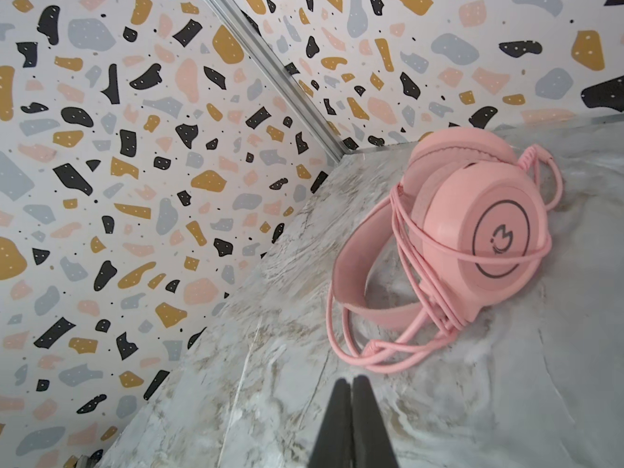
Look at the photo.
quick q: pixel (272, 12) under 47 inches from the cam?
Yes.
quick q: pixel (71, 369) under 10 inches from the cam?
No.
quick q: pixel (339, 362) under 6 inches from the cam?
No.
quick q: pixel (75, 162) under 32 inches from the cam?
Yes.
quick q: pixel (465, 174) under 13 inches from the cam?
Yes.
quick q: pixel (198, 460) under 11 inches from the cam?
No.
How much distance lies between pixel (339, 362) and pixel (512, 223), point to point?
Approximately 8.0 inches.
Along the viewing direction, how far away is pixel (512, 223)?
Approximately 8.1 inches.
